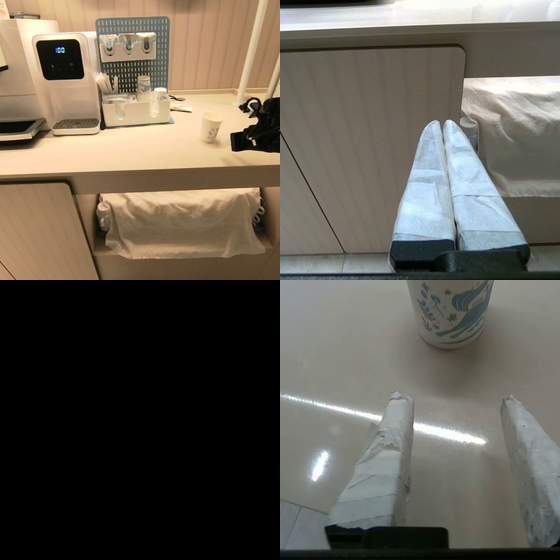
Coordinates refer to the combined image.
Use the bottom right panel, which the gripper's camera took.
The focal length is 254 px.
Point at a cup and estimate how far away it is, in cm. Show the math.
Location: (451, 315)
Endpoints: (415, 314), (486, 314)
Apparent span = 486 - 415 = 71 px
Physical span ≈ 5.0 cm
Distance from the camera = focal length * physical span / apparent span = 254 * 5.0 / 71 = 17.9 cm
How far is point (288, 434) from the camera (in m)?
0.18
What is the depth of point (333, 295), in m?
0.23
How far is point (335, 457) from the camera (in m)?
0.17
